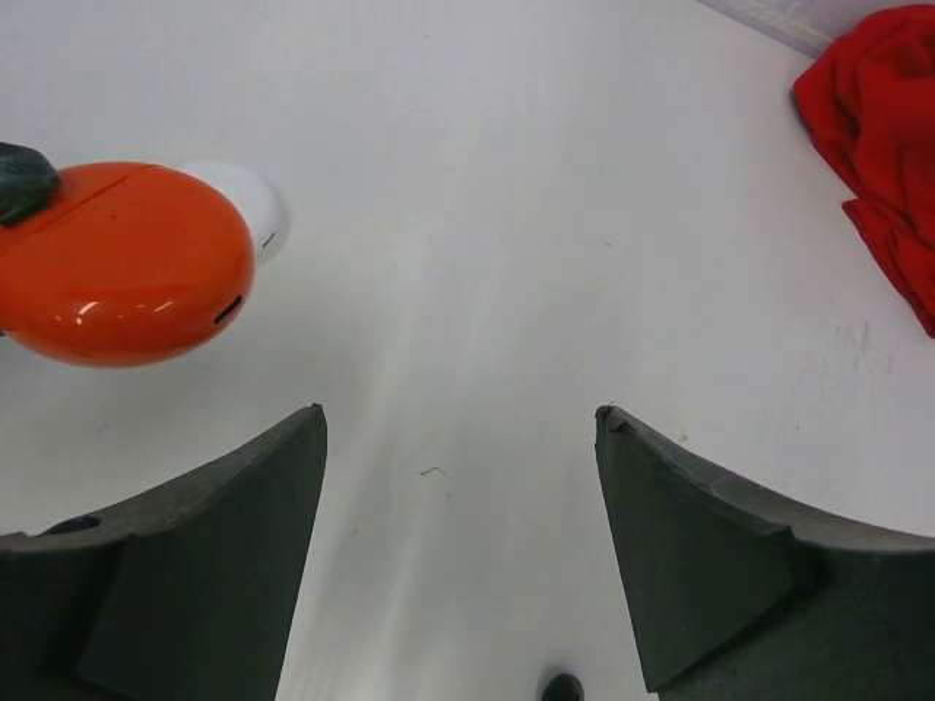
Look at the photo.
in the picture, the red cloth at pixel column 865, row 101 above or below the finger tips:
Above
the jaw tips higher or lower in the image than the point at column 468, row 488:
Higher
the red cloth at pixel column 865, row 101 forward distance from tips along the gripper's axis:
252 millimeters
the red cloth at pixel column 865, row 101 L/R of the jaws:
Right
